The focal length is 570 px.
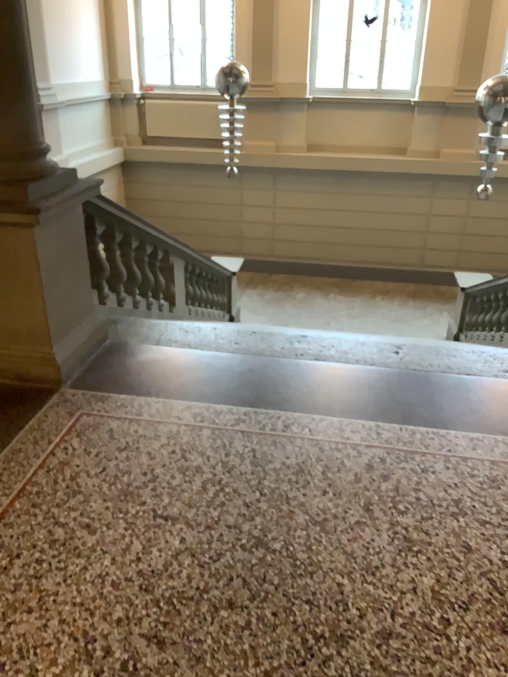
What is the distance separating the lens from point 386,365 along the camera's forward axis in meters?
3.02

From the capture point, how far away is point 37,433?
2445mm

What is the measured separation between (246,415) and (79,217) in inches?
51.6

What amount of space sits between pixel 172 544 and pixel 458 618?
0.91 metres

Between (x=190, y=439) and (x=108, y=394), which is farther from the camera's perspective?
(x=108, y=394)

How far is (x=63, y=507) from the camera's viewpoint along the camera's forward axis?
2.04m

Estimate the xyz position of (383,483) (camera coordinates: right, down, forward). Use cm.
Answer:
(50, 59, 218)

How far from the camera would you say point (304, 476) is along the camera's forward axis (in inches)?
87.4

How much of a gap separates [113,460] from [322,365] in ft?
4.03

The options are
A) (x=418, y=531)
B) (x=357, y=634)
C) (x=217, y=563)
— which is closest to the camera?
(x=357, y=634)

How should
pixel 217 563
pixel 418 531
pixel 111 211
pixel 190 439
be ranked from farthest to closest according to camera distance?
1. pixel 111 211
2. pixel 190 439
3. pixel 418 531
4. pixel 217 563

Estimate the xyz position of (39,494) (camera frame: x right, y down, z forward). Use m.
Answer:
(-0.79, 0.61, 2.10)

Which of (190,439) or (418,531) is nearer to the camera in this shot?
(418,531)

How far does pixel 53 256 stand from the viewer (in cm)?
260

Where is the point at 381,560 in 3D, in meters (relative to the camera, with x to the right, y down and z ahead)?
(0.42, 0.75, 1.85)

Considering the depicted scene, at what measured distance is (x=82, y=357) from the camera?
2971 millimetres

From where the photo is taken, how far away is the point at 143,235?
4.09m

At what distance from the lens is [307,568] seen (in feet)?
5.95

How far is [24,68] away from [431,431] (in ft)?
7.77

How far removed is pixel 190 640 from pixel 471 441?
1.45 meters

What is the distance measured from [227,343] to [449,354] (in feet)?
4.06

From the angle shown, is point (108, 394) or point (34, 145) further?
point (108, 394)

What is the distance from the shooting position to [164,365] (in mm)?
3002
